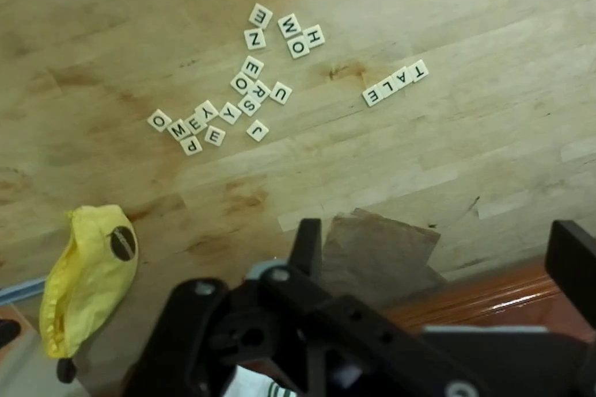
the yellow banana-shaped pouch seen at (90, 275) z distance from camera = 476 millimetres
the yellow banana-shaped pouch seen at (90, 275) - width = 94 millimetres
